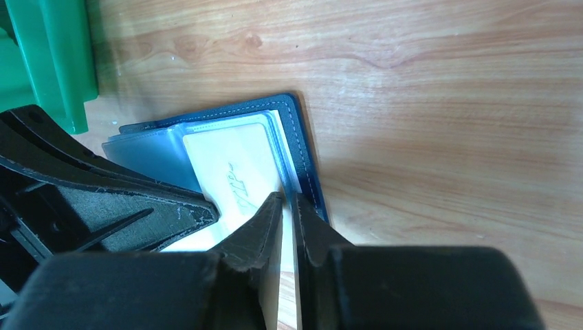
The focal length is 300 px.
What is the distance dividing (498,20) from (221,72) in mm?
117

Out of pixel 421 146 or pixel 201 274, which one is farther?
pixel 421 146

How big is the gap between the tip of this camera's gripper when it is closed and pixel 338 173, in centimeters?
3.5

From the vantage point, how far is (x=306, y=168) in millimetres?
137

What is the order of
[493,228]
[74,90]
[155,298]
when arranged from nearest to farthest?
[155,298] → [493,228] → [74,90]

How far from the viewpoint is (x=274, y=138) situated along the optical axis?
137 millimetres

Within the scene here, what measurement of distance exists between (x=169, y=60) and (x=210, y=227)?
10.7 centimetres

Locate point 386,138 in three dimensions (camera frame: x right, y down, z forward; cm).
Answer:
(3.8, -1.0, 11.4)

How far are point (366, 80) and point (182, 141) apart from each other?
0.114 metres

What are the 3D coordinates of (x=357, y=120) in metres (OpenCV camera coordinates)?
(0.028, -0.017, 0.119)

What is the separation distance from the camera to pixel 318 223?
99 mm

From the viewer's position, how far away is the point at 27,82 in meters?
0.231

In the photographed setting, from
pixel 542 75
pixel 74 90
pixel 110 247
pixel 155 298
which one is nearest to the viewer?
pixel 155 298

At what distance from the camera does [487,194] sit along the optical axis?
0.332 ft

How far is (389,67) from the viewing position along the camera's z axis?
4.06 inches

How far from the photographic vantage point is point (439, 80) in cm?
9.6

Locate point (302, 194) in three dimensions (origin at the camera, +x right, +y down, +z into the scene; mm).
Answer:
(7, 15, 144)

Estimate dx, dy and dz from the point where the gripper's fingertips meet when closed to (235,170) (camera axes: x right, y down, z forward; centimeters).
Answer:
(-2.3, -1.4, 0.9)

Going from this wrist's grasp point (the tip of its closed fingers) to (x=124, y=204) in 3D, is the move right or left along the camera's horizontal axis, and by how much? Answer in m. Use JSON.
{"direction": "left", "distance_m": 0.084}

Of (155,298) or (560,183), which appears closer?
(155,298)

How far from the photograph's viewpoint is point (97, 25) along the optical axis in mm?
202

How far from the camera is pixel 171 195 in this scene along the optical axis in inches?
6.58

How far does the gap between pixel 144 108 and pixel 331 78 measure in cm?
15.3

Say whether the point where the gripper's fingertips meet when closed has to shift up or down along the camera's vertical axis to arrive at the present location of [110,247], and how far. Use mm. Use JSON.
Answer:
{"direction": "down", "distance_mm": 30}

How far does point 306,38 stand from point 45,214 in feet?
0.513

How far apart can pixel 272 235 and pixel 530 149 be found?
0.272 feet
